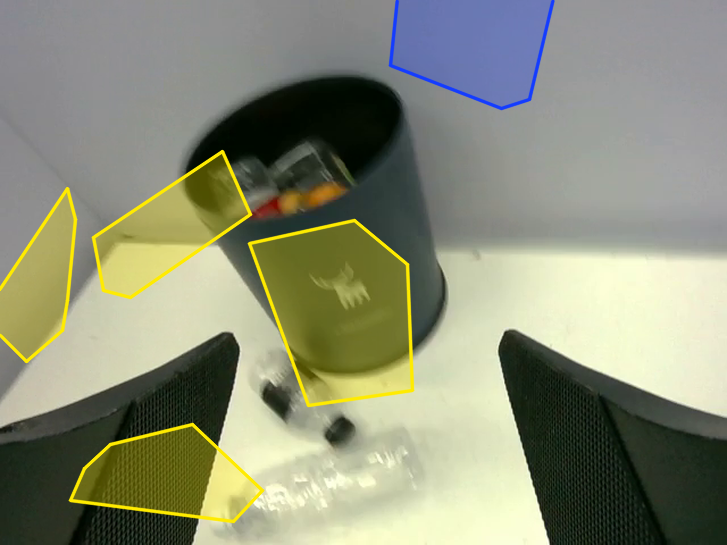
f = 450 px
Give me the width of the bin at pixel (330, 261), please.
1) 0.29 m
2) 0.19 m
2) 0.19 m

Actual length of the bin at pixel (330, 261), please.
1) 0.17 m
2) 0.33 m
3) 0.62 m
2) 0.33 m

